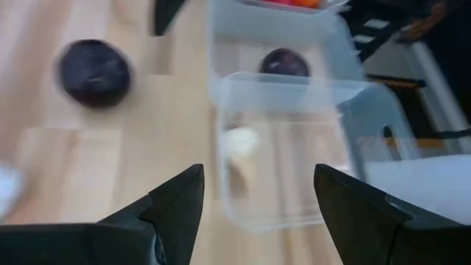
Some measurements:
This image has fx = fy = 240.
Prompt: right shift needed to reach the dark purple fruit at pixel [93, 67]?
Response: No.

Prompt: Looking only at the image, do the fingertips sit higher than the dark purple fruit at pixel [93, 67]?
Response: No.

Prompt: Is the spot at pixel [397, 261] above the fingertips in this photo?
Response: No.

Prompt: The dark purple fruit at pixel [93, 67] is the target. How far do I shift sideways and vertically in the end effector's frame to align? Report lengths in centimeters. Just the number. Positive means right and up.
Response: [-14.3, 4.0]

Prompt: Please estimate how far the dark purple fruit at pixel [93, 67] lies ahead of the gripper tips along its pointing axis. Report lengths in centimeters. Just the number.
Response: 12.8

